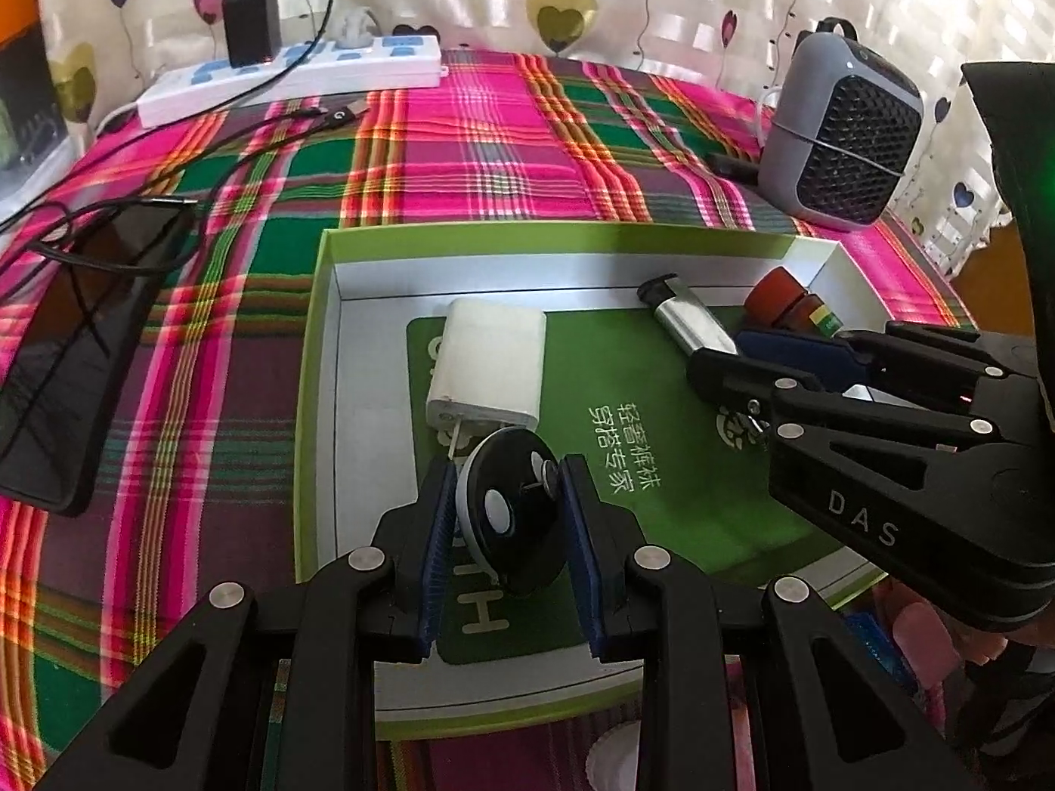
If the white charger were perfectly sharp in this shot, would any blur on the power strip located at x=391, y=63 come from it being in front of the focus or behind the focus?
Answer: behind the focus
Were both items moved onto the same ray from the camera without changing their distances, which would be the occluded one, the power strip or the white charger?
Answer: the power strip
